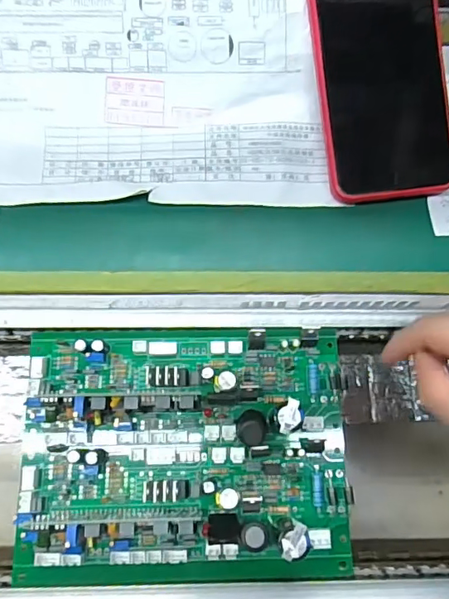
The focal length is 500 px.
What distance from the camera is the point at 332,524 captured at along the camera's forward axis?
0.879 feet

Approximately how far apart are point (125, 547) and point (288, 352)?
13.7 cm

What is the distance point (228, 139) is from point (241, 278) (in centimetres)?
9.2

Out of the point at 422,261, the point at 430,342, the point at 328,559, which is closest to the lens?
the point at 430,342

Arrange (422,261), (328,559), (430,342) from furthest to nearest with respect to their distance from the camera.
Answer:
(422,261) > (328,559) > (430,342)

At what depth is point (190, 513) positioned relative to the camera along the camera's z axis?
26.6cm

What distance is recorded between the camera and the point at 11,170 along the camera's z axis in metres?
0.31

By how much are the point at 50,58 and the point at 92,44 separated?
27 mm

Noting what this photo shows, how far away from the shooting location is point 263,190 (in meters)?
0.31

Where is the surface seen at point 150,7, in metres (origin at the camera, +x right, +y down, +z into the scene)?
(-0.045, -0.180, 0.314)

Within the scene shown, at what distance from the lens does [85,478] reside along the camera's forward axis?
27.3cm

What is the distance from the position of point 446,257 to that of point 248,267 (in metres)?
0.12

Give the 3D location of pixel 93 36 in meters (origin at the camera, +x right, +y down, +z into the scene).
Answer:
(-0.081, -0.162, 0.315)

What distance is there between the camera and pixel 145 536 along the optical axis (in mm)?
266

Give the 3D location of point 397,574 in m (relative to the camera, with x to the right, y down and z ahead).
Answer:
(0.094, 0.151, 0.266)

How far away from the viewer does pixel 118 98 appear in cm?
32.1

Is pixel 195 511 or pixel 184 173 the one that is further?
pixel 184 173

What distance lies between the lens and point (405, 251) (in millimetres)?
302

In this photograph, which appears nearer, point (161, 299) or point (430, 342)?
point (430, 342)

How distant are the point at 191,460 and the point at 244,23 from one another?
0.870ft

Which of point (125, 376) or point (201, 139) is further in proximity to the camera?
point (201, 139)

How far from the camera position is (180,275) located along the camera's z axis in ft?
0.96

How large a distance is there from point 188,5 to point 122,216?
0.14 meters
